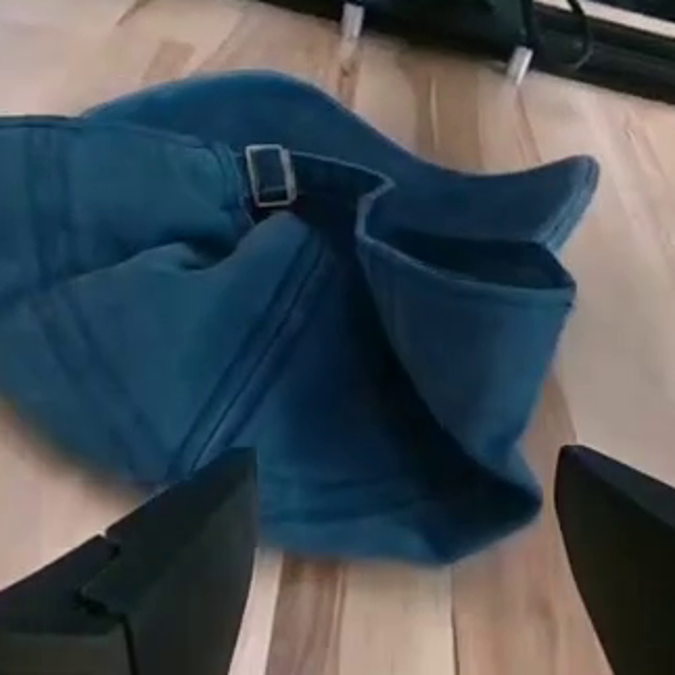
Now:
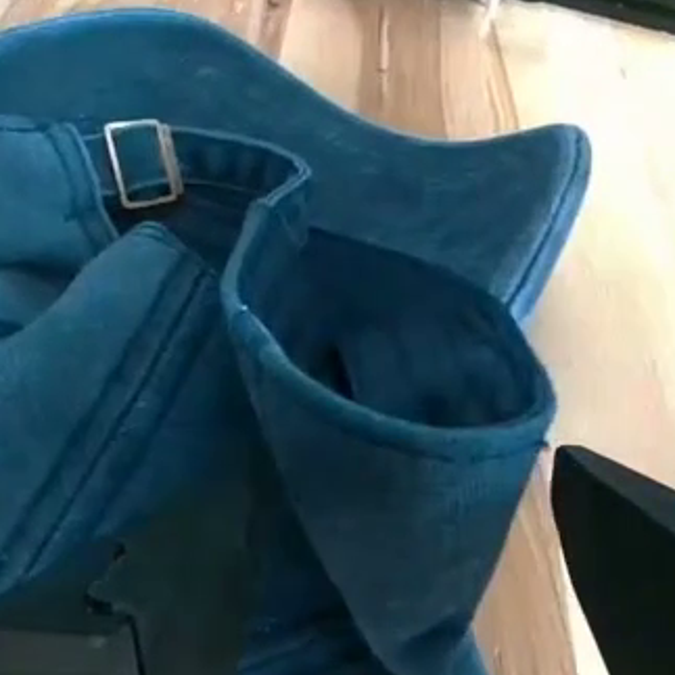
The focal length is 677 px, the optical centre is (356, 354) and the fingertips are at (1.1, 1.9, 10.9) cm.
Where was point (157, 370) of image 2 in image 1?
[302, 295]
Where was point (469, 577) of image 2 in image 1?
[525, 390]
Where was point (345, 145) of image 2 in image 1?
[407, 173]
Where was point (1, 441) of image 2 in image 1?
[209, 329]
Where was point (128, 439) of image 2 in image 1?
[286, 336]
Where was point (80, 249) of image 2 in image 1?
[230, 230]
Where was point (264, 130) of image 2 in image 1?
[351, 158]
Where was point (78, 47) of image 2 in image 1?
[218, 93]
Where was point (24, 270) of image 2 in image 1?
[192, 242]
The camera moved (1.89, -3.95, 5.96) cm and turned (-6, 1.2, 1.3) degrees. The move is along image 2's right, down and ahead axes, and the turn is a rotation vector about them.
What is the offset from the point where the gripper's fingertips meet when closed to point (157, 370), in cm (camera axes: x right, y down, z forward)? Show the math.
In image 1: (302, 295)
Lens distortion: small
With the camera's turn undone = (302, 295) rotated by (6, -1.2, -1.3) degrees = (285, 224)
Disparity in y = 224 − 370 = -146 px
Pixels from centre = 224 − 354 = -130 px
Depth = (focal length × move down − pixels from centre × move ahead) ÷ disparity = (677 × (-3.95) − (-130) × 5.96) ÷ (-146) = (-2674.15 − (-774.8)) ÷ (-146) = -1899.35 ÷ (-146) = 13.0 cm
Right of the camera = (x − centre x) × depth ÷ focal length = (157 − 356) × 13.0 ÷ 677 = -3.8 cm
Down from the camera = (y − centre y) × depth ÷ focal length = (370 − 354) × 13.0 ÷ 677 = 0.3 cm
Offset = (right, down, depth) − fingertips = (-3.8, 0.3, 13.0) − (1.1, 1.9, 10.9) = (-4.9, -1.6, 2.1) cm
Between the fingers? no
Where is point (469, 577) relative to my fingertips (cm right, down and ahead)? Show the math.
In image 1: (525, 390)
Lens distortion: small
With the camera's turn undone = (525, 390) rotated by (6, -1.2, -1.3) degrees = (510, 315)
Disparity in y = 315 − 577 = -262 px
Pixels from centre = 315 − 354 = -39 px
Depth = (focal length × move down − pixels from centre × move ahead) ÷ disparity = (677 × (-3.95) − (-39) × 5.96) ÷ (-262) = (-2674.15 − (-232.44)) ÷ (-262) = -2441.71 ÷ (-262) = 9.3 cm
Right of the camera = (x − centre x) × depth ÷ focal length = (469 − 356) × 9.3 ÷ 677 = 1.6 cm
Down from the camera = (y − centre y) × depth ÷ focal length = (577 − 354) × 9.3 ÷ 677 = 3.1 cm
Offset = (right, down, depth) − fingertips = (1.6, 3.1, 9.3) − (1.1, 1.9, 10.9) = (0.5, 1.2, -1.6) cm
Between the fingers? yes
